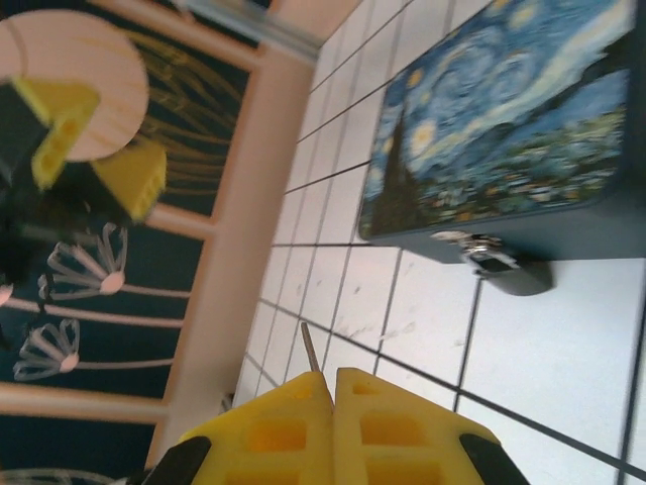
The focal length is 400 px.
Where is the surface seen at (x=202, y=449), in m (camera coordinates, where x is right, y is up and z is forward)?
(-0.018, -0.031, 0.061)

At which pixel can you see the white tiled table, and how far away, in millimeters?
[565,354], 206 millimeters

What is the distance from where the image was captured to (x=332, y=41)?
719 mm

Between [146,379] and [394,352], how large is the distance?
1.830ft

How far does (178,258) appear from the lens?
0.73m

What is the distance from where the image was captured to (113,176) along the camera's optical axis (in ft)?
1.05

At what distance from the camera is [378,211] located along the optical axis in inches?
10.26

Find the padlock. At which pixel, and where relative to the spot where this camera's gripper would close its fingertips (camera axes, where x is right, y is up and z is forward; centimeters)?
[502, 269], offset (9.7, 2.2, 12.6)

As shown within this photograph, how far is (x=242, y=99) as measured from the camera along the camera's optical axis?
0.78 metres

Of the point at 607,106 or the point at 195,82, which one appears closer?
the point at 607,106

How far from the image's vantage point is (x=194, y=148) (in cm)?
74.9

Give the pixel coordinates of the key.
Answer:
[310, 352]

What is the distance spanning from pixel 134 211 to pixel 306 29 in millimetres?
630

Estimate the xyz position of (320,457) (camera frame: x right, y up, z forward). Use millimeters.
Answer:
(0, -31, 58)

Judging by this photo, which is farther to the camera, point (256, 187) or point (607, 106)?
point (256, 187)

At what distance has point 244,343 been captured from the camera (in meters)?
0.78

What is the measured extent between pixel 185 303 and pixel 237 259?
0.416 feet

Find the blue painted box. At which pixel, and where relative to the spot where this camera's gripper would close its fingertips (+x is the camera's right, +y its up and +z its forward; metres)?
(505,112), offset (0.081, 0.096, 0.088)

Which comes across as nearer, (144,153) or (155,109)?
(144,153)

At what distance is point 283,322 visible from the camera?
583 mm

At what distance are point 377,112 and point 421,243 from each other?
288 mm
